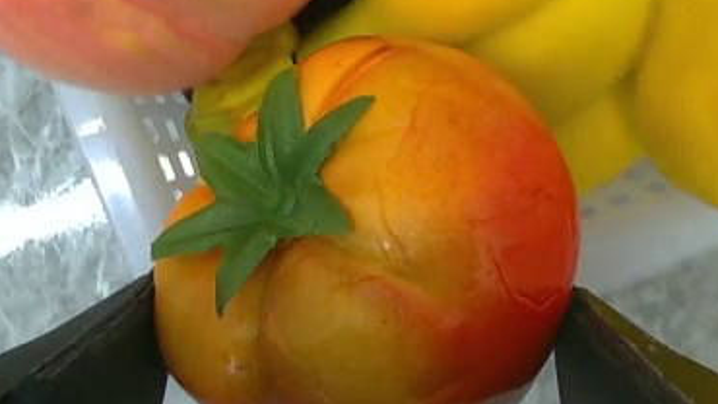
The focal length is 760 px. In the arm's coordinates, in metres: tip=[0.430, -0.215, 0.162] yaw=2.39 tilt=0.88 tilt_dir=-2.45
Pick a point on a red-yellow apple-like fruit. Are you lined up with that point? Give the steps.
Red-yellow apple-like fruit: at (385, 255)
Going straight down, the gripper lands at: (368, 299)
Offset right in the image ≈ -0.001 m
Offset up in the image ≈ 0.011 m
Image right, in the arm's axes = (cos(yaw), sin(yaw)) = (cos(2.39), sin(2.39)) = (-0.731, 0.683)
Image up, in the arm's axes = (-sin(yaw), cos(yaw)) = (-0.683, -0.731)
Move = offset right × image right + offset up × image up = -0.001 × (-0.731, 0.683) + 0.011 × (-0.683, -0.731) = (-0.007, -0.009) m
Target = tip + move = (0.430, -0.215) + (-0.007, -0.009) = (0.423, -0.224) m
Length of the move = √((-0.007)² + (-0.009)²) = 0.011 m
Lined up (within 0.02 m)? 0.011 < 0.02, so yes
